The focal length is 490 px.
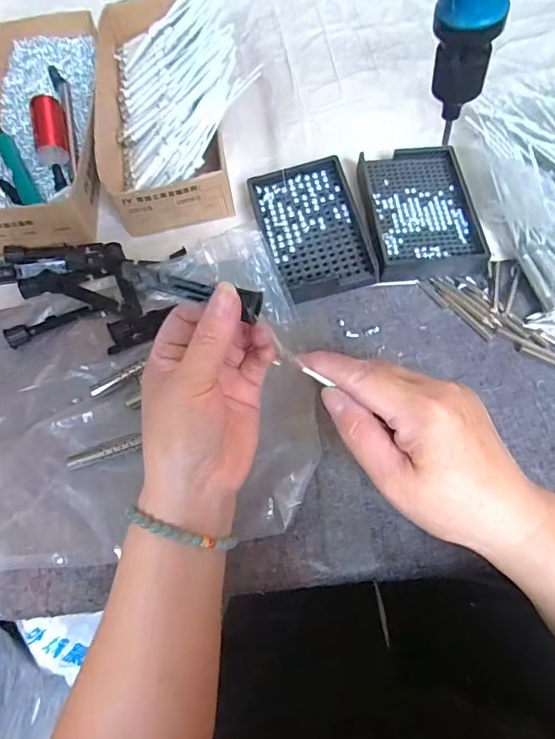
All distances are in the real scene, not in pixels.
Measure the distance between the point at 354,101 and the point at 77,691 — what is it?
0.567 meters

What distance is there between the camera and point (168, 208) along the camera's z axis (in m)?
0.438

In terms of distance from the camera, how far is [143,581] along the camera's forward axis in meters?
0.252

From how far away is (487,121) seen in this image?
46.1 cm

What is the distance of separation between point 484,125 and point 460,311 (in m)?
0.196

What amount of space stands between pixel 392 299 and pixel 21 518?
0.334 meters

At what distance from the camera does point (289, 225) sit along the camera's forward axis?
44.1cm

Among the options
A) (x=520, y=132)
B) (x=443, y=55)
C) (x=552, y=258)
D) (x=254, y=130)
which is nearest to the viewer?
(x=443, y=55)

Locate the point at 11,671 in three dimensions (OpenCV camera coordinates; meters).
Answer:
(-0.365, 0.415, 0.667)

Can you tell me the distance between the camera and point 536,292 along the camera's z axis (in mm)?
398

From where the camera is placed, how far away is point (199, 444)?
0.247m

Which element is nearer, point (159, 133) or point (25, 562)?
point (25, 562)

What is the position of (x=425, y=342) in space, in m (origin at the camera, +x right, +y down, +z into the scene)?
(0.120, -0.021, 0.393)

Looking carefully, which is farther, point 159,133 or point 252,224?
point 159,133

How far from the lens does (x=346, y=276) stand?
40.9 cm

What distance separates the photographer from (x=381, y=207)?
0.437 m

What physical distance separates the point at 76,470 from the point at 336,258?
27.0cm

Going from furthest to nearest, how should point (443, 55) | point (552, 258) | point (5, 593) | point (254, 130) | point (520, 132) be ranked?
point (254, 130), point (520, 132), point (552, 258), point (5, 593), point (443, 55)

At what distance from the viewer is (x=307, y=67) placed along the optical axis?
1.818 feet

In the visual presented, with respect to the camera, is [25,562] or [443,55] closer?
[443,55]

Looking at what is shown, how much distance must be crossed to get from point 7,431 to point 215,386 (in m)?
0.211

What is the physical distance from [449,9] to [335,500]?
0.936 ft

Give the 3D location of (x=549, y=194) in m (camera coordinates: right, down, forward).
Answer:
(0.222, -0.143, 0.396)
